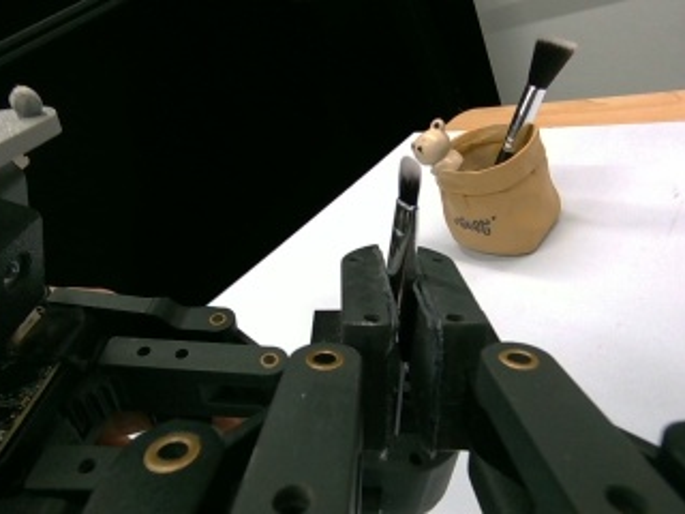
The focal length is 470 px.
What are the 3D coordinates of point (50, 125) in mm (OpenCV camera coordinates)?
(-63, -28, 101)

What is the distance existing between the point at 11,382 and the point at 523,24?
1702 mm

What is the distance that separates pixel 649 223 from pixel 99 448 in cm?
33.1

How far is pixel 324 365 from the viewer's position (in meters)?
0.074

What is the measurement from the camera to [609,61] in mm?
1369

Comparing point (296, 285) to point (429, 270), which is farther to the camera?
point (296, 285)

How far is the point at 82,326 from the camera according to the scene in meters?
0.121

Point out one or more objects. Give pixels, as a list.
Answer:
- thin brush [403,219]

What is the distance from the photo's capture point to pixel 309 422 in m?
0.060

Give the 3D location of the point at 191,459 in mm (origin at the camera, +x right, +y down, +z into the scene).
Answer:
(-18, 24, 56)

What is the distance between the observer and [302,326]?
0.394 metres

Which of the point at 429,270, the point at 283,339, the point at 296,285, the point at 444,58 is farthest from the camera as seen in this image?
the point at 444,58

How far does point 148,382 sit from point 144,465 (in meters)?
0.071

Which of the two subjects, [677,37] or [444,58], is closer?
[677,37]

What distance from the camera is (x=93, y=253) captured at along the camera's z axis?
1059 millimetres

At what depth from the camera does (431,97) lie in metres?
1.504

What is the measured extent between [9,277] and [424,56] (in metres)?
1.533

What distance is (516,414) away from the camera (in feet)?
0.197
